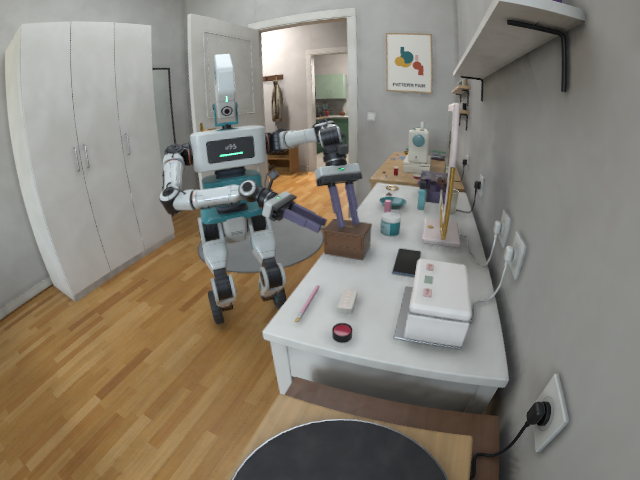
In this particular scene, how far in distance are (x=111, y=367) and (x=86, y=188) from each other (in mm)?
1375

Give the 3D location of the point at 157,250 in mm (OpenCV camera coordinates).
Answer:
(-1574, 102, 2610)

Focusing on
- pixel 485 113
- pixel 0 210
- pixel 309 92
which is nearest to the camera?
pixel 485 113

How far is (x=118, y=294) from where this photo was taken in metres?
1.938

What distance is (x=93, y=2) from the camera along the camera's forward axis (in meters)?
1.660

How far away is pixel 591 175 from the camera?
0.281 m

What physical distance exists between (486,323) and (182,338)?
5.226ft

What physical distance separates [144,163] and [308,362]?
2.501 metres

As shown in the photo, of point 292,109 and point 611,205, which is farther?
point 292,109

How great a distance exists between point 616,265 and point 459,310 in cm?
30.3

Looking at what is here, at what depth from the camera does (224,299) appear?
1400 mm

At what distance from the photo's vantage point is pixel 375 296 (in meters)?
0.694

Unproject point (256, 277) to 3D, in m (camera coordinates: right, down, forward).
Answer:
(-0.472, 0.279, 2.182)

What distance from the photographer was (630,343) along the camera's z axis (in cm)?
16.3

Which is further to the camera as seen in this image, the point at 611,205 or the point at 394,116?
the point at 394,116

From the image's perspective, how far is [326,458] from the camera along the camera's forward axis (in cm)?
33.4

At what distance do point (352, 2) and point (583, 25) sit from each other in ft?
9.197

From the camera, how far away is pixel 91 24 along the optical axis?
4.575ft

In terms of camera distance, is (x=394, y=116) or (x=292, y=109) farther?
(x=292, y=109)

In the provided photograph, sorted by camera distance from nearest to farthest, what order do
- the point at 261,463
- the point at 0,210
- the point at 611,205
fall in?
the point at 611,205
the point at 261,463
the point at 0,210

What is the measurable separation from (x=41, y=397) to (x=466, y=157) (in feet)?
9.646

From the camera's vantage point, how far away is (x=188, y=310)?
71.37 inches

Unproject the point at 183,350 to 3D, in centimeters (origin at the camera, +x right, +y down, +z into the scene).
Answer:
(-76.7, 62.1, 148.5)
